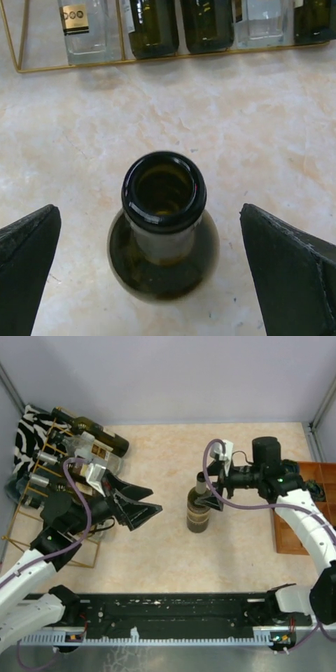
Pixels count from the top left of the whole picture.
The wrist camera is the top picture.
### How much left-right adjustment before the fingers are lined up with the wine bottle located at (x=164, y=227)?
Right 6 millimetres.

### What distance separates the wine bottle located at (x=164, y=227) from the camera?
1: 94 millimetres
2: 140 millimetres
1

